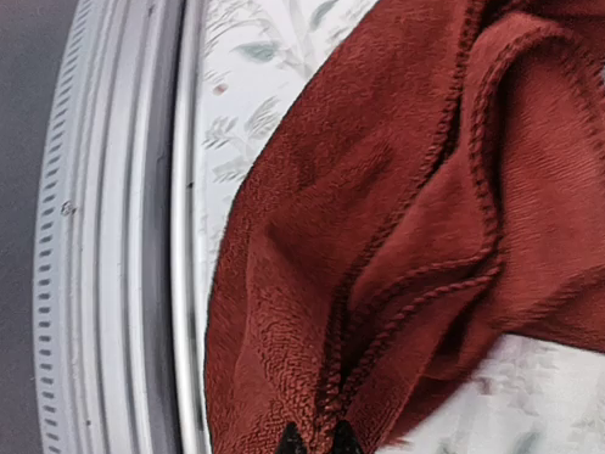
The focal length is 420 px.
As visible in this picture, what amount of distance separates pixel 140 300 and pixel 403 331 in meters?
0.170

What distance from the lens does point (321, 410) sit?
8.8 centimetres

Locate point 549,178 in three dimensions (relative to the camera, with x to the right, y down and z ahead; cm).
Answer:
(8.8, -1.7, 12.9)

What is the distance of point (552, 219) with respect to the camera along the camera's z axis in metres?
0.128

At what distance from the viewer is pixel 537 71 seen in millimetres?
127

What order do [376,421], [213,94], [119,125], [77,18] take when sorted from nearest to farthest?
[376,421]
[213,94]
[119,125]
[77,18]

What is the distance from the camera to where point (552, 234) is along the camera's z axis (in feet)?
0.418

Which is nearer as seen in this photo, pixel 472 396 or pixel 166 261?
pixel 472 396

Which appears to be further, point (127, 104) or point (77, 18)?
point (77, 18)

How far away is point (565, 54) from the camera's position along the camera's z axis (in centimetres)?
12.4

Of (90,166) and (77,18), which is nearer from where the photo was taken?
(90,166)

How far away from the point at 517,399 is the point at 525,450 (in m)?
0.025

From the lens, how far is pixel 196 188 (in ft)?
0.777

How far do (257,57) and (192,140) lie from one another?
2.53 inches

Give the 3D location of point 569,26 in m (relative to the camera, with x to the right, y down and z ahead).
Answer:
(0.118, -0.090, 0.143)

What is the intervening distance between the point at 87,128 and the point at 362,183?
24.2cm

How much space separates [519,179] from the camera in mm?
135

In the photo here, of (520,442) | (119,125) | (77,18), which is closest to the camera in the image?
(520,442)

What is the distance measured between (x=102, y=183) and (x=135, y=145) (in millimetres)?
37

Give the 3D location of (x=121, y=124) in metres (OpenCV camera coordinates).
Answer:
(-0.130, -0.073, 0.273)

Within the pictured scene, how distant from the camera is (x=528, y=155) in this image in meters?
0.133

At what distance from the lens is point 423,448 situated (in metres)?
0.162

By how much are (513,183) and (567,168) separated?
22mm
